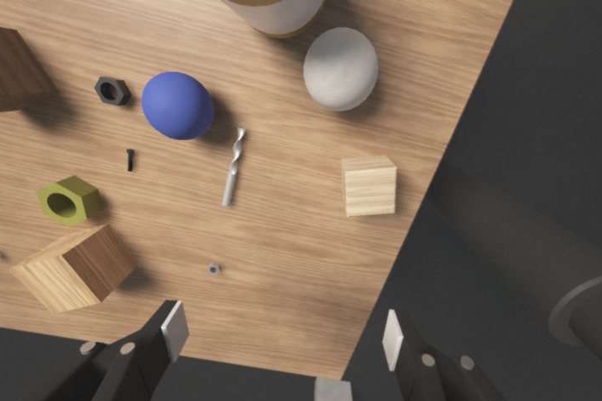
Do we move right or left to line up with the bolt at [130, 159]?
Left, I think.
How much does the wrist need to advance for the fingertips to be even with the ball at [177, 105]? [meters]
Close to 0.058 meters.
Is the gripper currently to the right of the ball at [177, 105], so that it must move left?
yes
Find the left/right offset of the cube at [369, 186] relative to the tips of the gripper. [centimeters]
Something like 4.9 centimeters right.
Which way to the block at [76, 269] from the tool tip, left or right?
For the block at [76, 269], it's left.
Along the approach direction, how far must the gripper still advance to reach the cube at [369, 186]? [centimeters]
That'd be 6.4 centimeters.
